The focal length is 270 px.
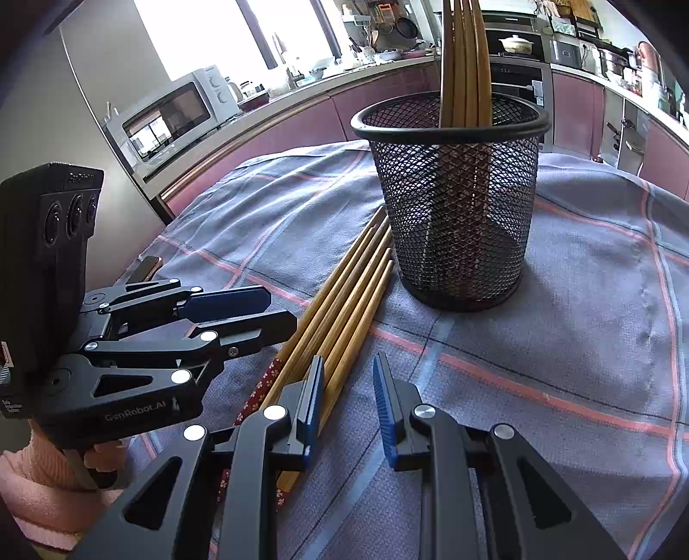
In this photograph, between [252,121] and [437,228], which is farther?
[252,121]

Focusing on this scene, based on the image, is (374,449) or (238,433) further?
(374,449)

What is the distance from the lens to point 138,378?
0.230 feet

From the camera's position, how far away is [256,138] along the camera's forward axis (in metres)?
0.638

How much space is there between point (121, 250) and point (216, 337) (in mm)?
509

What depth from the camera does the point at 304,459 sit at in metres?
0.066

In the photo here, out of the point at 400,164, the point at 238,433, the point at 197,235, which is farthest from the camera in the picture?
the point at 197,235

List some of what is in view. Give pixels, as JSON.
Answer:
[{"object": "black mesh cup", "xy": [452, 194]}]

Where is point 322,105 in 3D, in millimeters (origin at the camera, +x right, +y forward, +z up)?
(-85, 778, 705)

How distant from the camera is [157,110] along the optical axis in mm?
502

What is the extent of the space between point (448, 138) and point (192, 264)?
0.273 metres

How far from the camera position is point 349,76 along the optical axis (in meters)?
0.813

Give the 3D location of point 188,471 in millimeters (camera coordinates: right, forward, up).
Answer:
(-41, 49, -45)

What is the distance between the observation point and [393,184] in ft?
0.332

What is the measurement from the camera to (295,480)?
0.103 meters

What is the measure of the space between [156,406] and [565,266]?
0.713 feet

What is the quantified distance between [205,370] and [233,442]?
35 mm

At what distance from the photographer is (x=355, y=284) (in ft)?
0.537
